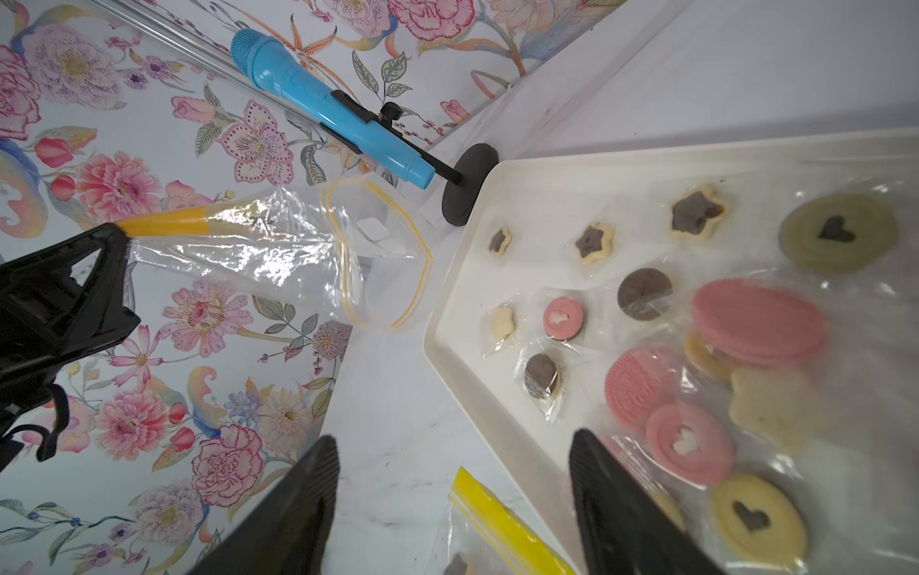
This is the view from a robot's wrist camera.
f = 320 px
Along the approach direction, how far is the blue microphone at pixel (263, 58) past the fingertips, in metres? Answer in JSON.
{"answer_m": 0.311}

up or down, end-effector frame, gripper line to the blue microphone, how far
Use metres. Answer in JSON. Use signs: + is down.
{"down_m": -0.125}

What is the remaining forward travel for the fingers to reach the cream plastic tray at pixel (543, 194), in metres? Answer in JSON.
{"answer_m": 0.244}

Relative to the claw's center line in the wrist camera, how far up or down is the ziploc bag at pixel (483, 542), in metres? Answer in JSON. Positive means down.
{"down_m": 0.196}

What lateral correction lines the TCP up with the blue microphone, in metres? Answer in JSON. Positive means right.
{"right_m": -0.187}

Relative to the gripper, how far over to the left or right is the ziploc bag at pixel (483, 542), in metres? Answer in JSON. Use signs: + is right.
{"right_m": 0.026}

